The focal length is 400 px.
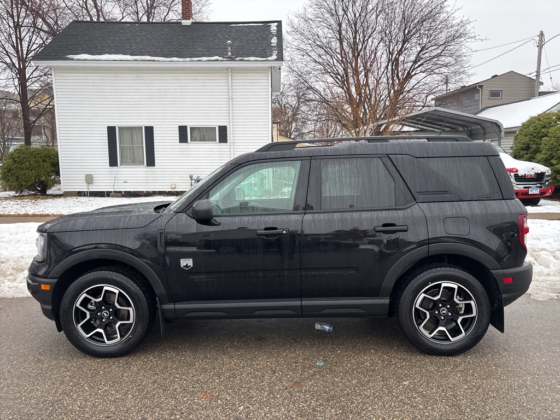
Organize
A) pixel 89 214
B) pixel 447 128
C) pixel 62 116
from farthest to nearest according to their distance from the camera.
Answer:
pixel 447 128, pixel 62 116, pixel 89 214

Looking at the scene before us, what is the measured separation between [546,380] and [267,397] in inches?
85.0

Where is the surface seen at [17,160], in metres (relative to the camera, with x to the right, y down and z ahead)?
(-9.42, -1.78, 14.47)

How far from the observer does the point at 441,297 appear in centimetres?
353

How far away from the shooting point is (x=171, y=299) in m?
3.53

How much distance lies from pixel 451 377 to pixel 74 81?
1550 cm

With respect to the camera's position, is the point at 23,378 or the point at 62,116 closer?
the point at 23,378

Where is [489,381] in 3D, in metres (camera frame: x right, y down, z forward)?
(1.62, 1.33, 3.13)

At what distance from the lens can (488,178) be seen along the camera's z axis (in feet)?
11.7

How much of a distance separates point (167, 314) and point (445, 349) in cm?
246

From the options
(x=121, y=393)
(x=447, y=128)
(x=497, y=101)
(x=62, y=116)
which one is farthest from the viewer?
(x=497, y=101)

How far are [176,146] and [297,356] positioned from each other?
498 inches

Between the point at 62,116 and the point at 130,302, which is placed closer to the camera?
the point at 130,302

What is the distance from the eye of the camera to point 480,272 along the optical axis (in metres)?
3.62

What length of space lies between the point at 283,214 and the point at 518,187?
11206 mm

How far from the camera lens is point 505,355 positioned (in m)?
3.55

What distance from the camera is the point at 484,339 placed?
391cm

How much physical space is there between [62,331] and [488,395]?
3802mm

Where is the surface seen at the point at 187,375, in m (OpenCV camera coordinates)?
(-0.75, 1.34, 3.27)

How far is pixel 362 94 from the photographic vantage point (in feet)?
61.6

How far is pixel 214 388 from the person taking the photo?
3080 mm

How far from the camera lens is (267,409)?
110 inches

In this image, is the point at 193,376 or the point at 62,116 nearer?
the point at 193,376
